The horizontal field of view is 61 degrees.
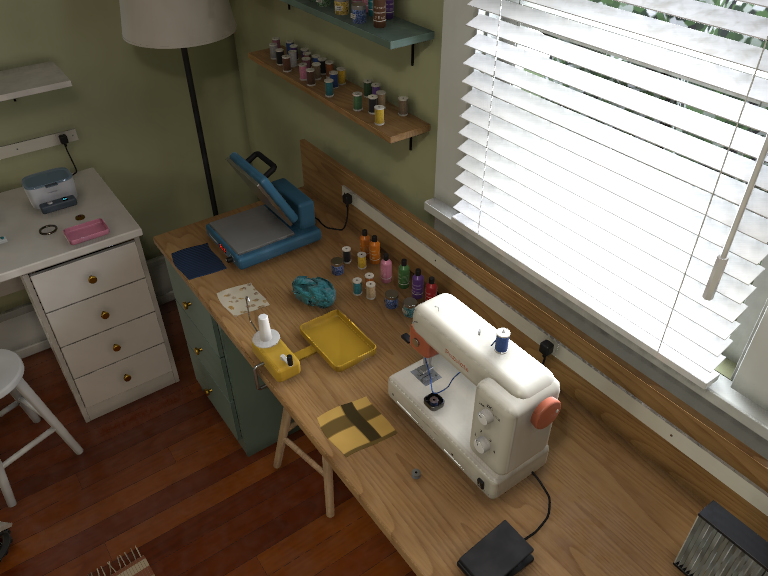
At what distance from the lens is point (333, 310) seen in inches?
72.21

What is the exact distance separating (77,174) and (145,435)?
1.034 m

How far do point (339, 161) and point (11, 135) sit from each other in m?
1.198

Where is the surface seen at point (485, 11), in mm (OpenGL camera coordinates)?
(231, 631, -1485)

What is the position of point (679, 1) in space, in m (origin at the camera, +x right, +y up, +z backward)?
(0.482, 0.468, -1.062)

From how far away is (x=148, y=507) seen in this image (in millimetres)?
2222

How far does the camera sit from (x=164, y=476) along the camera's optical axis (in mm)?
2320

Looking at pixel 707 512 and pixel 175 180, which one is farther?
pixel 175 180

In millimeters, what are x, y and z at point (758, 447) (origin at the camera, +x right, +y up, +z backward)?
(742, -316, -1289)

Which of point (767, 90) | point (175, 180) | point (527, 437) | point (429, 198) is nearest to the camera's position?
point (767, 90)

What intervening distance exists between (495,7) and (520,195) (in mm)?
410

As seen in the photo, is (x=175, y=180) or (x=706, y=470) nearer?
(x=706, y=470)

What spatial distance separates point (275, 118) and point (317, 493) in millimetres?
1461

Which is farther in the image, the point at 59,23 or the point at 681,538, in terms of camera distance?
the point at 59,23

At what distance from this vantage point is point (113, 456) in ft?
7.842

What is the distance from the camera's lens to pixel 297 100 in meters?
2.413

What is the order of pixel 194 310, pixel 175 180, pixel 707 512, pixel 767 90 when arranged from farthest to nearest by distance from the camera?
pixel 175 180 → pixel 194 310 → pixel 707 512 → pixel 767 90

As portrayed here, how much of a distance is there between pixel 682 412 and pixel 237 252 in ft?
4.306

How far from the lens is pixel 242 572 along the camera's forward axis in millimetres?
2038

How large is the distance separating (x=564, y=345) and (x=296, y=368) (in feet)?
2.173

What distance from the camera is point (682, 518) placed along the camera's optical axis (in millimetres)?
1342

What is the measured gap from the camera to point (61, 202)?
7.505 feet

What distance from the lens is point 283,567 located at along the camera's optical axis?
6.726 feet
